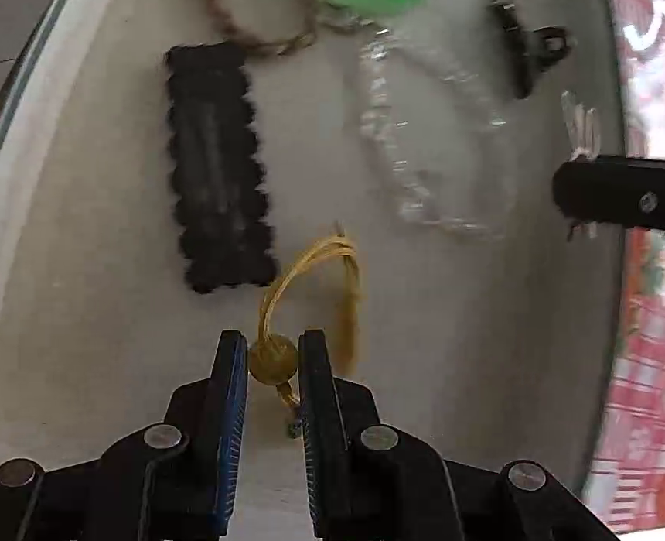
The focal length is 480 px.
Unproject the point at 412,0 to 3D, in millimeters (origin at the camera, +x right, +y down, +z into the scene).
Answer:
(33, -101, 159)

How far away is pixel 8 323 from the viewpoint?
122 mm

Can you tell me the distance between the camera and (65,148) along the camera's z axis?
0.13 m

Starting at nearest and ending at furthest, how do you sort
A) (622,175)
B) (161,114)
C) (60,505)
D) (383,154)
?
1. (60,505)
2. (622,175)
3. (161,114)
4. (383,154)

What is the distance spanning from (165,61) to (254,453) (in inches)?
5.08

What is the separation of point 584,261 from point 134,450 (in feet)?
0.56

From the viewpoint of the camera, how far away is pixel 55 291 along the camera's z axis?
0.13 metres

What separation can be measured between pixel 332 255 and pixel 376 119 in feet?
0.17

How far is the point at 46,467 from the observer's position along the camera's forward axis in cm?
12.3

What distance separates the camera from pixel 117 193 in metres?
0.14

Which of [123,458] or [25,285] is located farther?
[25,285]

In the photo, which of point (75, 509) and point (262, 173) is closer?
point (75, 509)

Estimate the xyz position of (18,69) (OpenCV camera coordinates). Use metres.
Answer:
(-0.085, -0.054, 0.101)

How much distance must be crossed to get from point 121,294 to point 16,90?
0.223ft

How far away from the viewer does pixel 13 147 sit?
0.10 metres

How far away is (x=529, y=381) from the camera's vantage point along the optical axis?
6.84 inches

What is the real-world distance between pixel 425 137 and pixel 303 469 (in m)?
0.12

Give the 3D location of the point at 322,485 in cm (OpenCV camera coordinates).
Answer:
(-0.1, 3.5, 7.2)

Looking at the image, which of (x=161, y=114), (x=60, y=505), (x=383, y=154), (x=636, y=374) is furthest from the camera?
(x=636, y=374)

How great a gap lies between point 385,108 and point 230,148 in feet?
0.19

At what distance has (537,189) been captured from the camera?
0.592ft

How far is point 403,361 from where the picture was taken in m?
0.16
